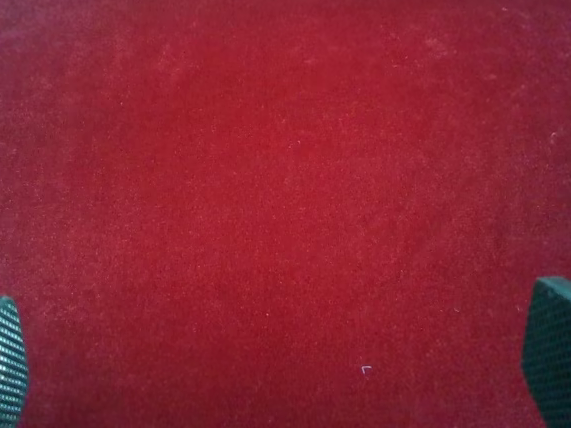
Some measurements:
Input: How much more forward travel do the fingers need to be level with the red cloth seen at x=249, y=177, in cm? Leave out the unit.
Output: 30.1
